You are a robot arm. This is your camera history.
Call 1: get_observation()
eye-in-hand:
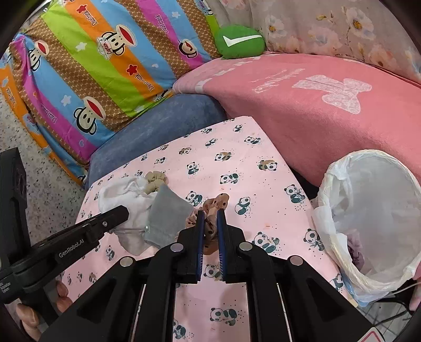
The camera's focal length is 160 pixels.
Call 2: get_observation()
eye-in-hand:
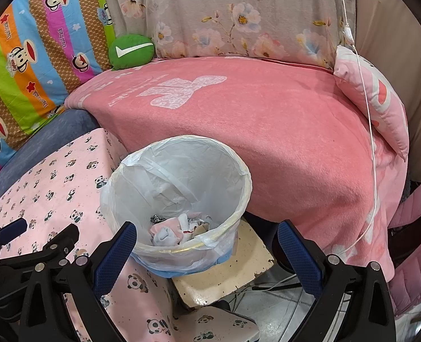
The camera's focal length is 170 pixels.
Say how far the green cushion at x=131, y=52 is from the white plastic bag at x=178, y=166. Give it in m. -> Roughly 1.103 meters.
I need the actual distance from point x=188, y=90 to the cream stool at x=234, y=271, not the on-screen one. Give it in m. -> Roughly 0.524 meters.
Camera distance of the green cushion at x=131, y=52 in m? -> Roughly 0.940 meters.
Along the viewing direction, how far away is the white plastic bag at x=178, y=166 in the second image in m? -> Roughly 0.403 meters.
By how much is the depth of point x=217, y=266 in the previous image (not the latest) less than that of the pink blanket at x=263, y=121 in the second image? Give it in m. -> 0.139 meters.
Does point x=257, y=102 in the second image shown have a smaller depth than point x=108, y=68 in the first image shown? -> Yes.
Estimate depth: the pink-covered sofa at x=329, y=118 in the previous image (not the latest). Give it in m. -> Roughly 0.271 meters.
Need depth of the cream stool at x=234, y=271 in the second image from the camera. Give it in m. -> Roughly 0.394 meters.
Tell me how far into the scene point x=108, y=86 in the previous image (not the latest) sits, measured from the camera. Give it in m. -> Roughly 0.667 meters.
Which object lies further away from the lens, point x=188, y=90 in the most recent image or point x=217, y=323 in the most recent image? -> Point x=188, y=90 in the most recent image.
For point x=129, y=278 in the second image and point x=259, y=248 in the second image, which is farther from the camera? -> Point x=259, y=248 in the second image.
